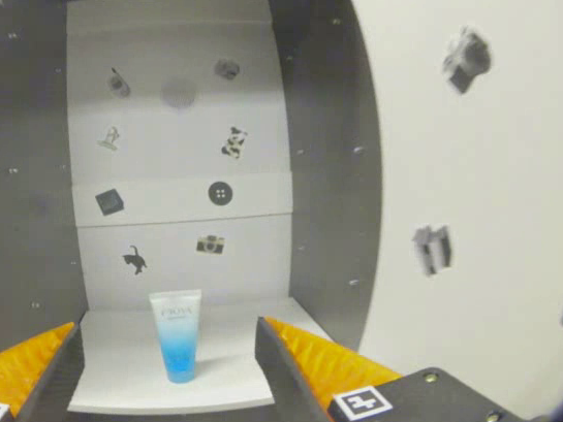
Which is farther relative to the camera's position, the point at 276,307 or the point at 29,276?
the point at 276,307

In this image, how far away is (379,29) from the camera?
25.0cm

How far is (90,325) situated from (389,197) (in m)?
0.444

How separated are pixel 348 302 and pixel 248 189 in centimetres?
25.4

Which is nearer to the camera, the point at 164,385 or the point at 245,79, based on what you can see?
the point at 164,385

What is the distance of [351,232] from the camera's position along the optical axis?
382 millimetres

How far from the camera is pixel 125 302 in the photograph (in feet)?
1.593

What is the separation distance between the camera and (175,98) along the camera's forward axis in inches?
18.75

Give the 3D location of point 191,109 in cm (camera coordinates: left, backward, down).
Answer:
(13.2, -48.7, -18.0)

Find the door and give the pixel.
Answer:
[492,140]

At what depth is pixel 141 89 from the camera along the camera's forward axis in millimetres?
456

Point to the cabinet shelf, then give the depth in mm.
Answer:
(120, 383), 296 mm

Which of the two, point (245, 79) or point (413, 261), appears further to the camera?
point (245, 79)

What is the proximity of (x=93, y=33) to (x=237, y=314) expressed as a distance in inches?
22.45

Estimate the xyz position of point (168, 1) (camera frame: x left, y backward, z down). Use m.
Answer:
(0.158, -0.446, -0.408)

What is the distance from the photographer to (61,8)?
0.352 metres

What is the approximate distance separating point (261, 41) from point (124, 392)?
61.3cm

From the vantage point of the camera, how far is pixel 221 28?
0.486 m

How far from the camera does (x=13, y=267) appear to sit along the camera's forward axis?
0.774ft
